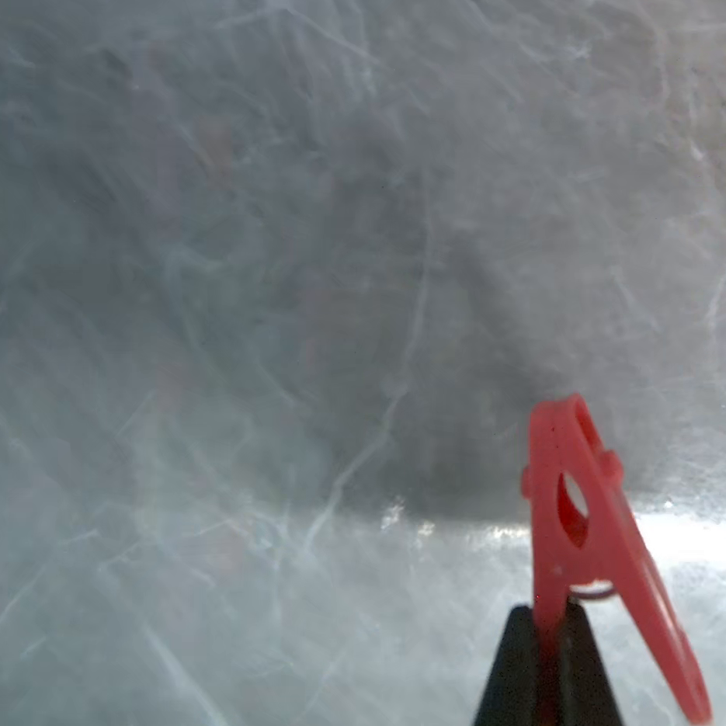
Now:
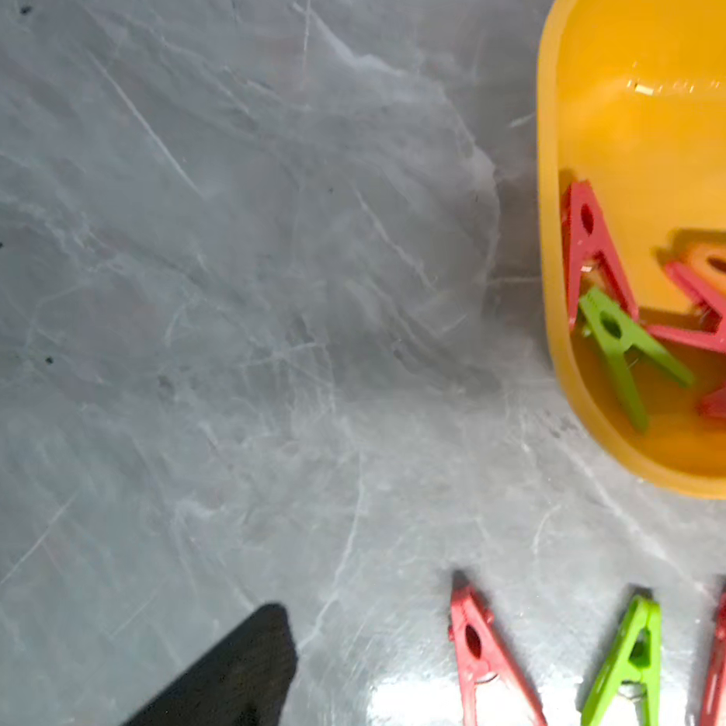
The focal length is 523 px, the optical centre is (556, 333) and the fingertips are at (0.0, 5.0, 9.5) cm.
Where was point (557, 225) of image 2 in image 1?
out of view
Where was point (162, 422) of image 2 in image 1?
[123, 127]
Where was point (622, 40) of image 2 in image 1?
out of view
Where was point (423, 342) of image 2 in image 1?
out of view
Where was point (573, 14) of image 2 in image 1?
out of view
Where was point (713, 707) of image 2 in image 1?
out of view
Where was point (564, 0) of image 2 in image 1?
out of view
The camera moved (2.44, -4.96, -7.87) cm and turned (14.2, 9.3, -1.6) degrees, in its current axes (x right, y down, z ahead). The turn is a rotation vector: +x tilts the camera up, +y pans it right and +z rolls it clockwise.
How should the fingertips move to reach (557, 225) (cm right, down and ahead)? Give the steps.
In image 1: out of view, so can't triangulate
Depth by eye: about 14.9 cm
Right of the camera: about 0.0 cm
Down from the camera: about -2.9 cm
From the fingertips = (right, down, depth) - fingertips = (0.0, -2.9, 14.9) - (0.0, 5.0, 9.5) = (0.0, -7.9, 5.4) cm
Would the fingertips close on that exact spot? no
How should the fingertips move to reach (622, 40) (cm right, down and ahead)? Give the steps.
In image 1: out of view, so can't triangulate
Depth by eye: about 19.7 cm
Right of the camera: about 2.5 cm
Down from the camera: about -10.4 cm
From the fingertips = (right, down, depth) - fingertips = (2.5, -10.4, 19.7) - (0.0, 5.0, 9.5) = (2.5, -15.4, 10.2) cm
Would the fingertips close on that exact spot? no
